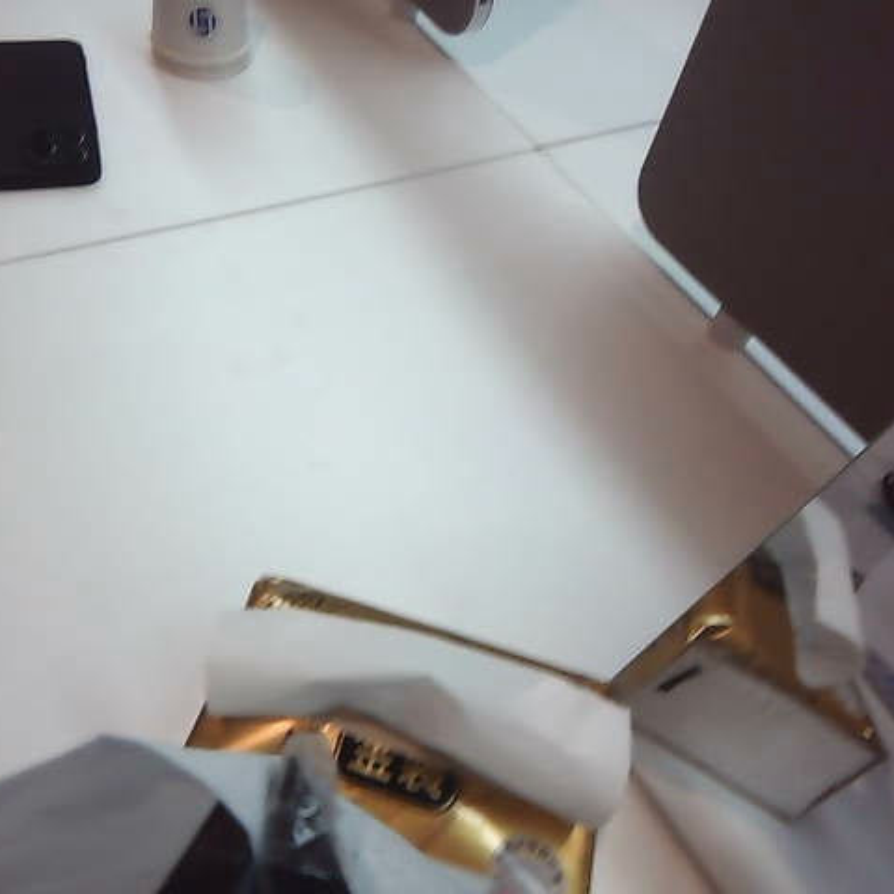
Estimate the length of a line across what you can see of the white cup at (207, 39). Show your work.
True size ≈ 6.7 cm
Edge pixels: (151, 39), (248, 39)
Size in the image = 248 − 151 = 97 px
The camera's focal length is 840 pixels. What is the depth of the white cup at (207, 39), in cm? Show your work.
Distance from the camera = focal length × true size / size in the image = 840 × 6.7 / 97 = 58.0 cm
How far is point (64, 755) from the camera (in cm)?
30.1
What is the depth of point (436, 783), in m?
0.260
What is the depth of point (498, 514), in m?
0.405
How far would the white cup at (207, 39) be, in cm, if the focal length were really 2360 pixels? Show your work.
Distance from the camera = focal length × true size / size in the image = 2360 × 6.7 / 97 = 163.0 cm
